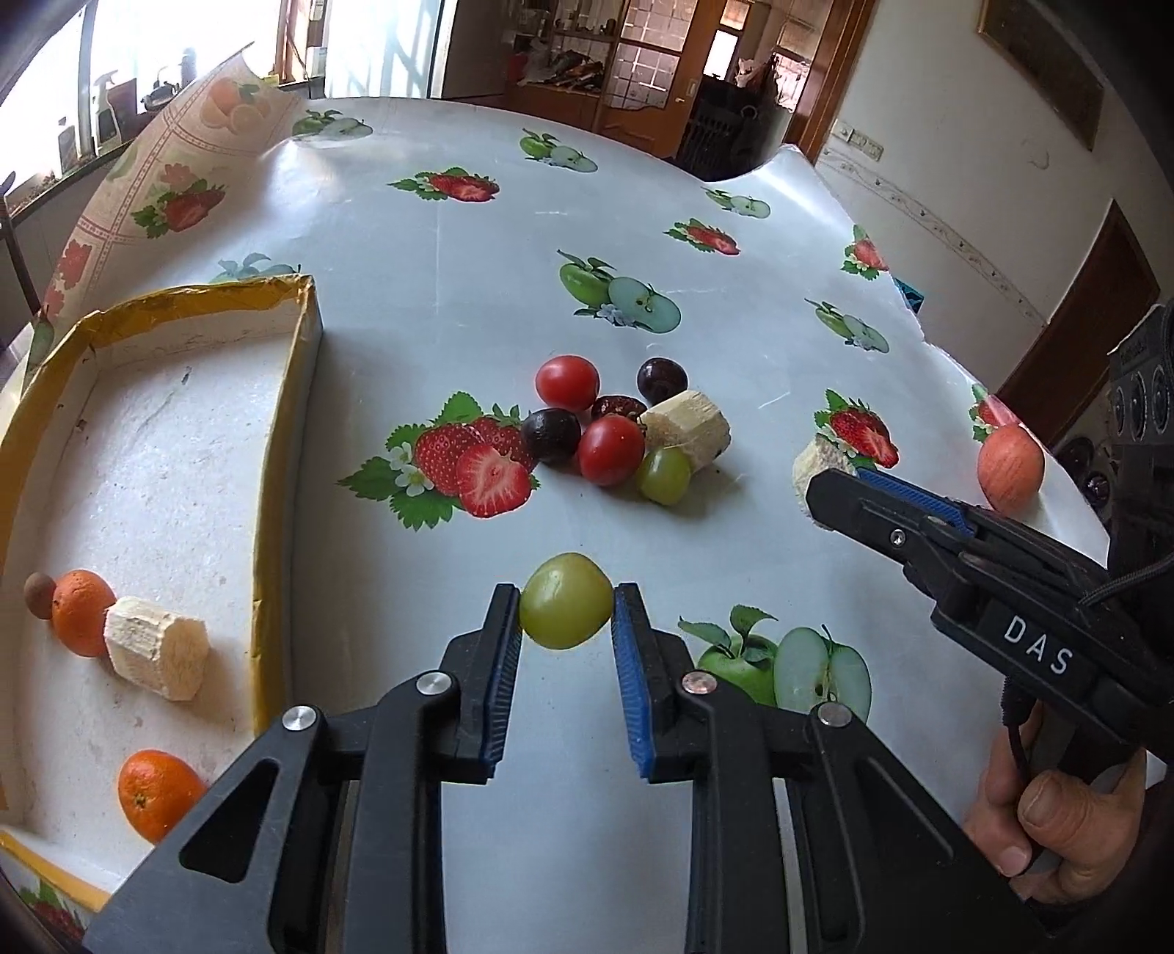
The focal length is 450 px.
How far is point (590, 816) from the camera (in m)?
0.114
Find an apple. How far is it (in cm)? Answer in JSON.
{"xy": [817, 671], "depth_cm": 15.3}
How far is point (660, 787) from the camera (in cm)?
12.3
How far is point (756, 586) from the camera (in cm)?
17.6
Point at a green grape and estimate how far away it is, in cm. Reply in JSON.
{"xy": [662, 478], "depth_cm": 18.4}
